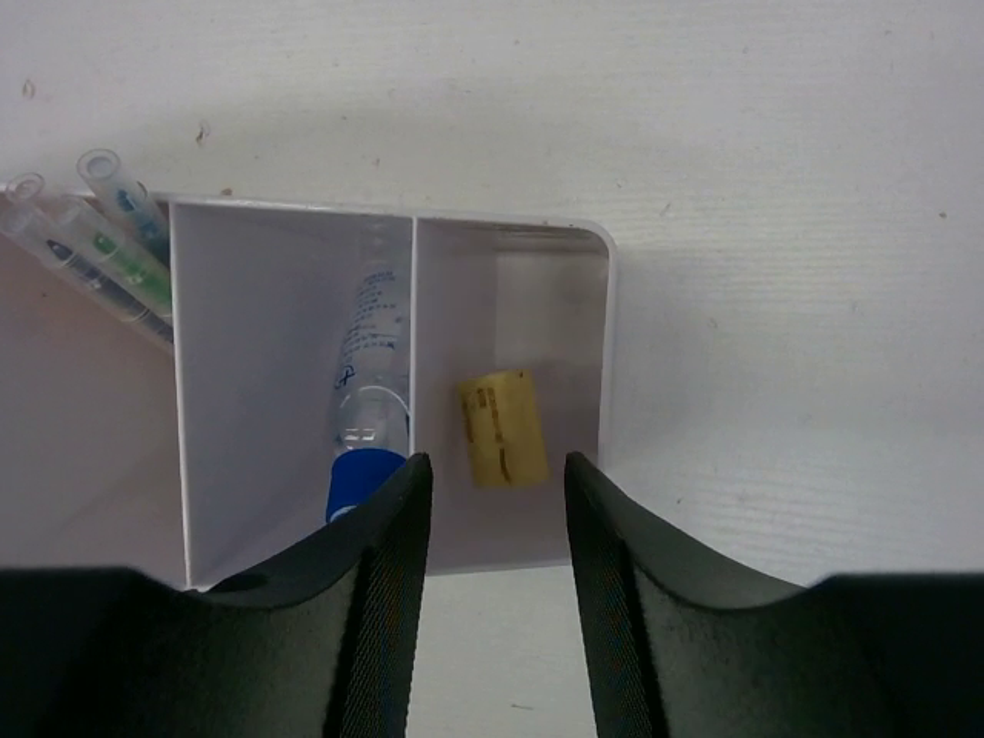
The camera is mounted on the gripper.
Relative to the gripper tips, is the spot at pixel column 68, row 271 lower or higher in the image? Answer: higher
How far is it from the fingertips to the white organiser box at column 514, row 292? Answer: 10 centimetres
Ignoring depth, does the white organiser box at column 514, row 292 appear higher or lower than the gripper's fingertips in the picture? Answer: higher
